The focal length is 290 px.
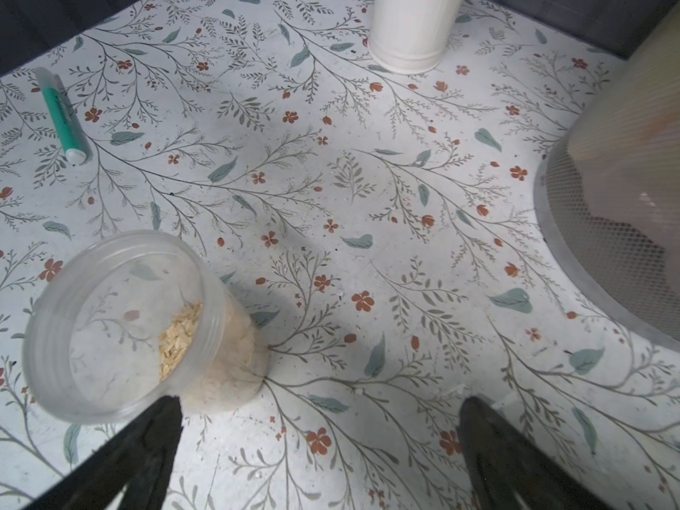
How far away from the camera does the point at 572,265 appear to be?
245mm

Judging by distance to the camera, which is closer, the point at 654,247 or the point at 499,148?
the point at 654,247

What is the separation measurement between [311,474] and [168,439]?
0.426ft

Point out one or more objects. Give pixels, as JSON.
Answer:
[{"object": "oatmeal jar", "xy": [138, 326]}]

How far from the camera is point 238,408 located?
0.192 meters

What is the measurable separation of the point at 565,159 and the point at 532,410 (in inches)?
7.46

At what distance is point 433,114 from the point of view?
31.6 centimetres

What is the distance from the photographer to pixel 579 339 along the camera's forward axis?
0.233 meters

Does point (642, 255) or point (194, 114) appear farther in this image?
point (194, 114)

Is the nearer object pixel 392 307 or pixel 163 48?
pixel 392 307

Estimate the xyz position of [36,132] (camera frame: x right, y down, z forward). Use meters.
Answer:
(-0.309, -0.116, 0.269)

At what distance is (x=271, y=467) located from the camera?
18.4 centimetres

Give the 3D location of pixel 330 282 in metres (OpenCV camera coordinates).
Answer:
(-0.009, 0.021, 0.234)

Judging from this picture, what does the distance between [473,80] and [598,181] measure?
0.188 meters

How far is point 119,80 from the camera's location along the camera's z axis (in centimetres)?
30.4

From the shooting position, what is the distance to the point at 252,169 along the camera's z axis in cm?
27.1

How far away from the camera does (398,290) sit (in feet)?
0.776
